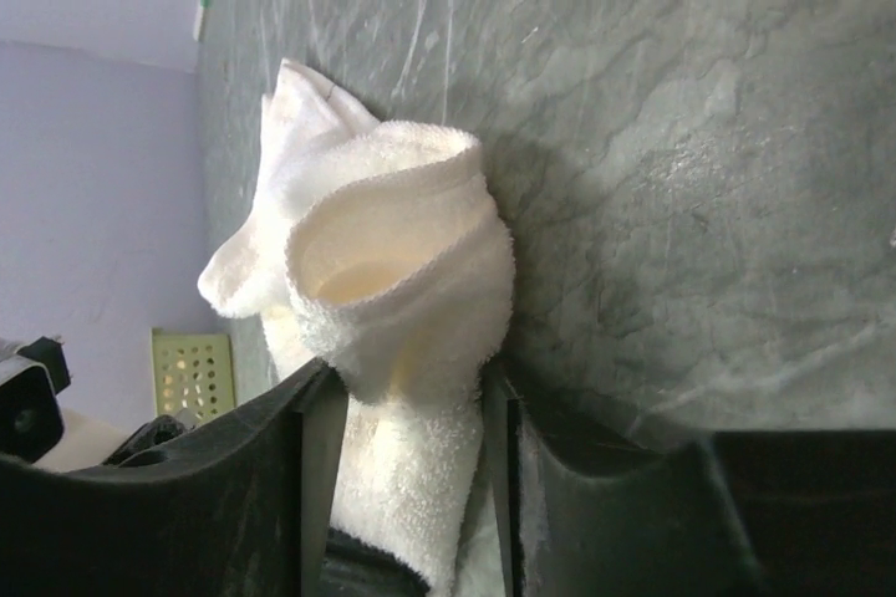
Q: What is the depth gap between the gripper fingertips and the towel seen at column 366, row 258, along the approach direction only?
[A] 1 cm [B] 2 cm
A: A
Q: For alignment with the towel seen at column 366, row 258, what lateral step should the arm take? Round it.
A: Left: 1 cm
